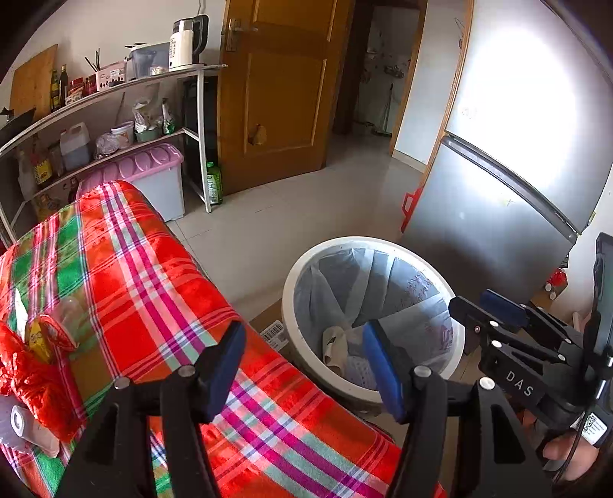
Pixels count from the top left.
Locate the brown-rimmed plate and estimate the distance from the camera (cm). I don't see a brown-rimmed plate.
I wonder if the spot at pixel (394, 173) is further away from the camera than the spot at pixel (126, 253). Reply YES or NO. YES
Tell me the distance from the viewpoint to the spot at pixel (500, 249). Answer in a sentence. Its depth is about 47.1cm.
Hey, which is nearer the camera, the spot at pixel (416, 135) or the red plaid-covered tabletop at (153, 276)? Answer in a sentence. The red plaid-covered tabletop at (153, 276) is closest.
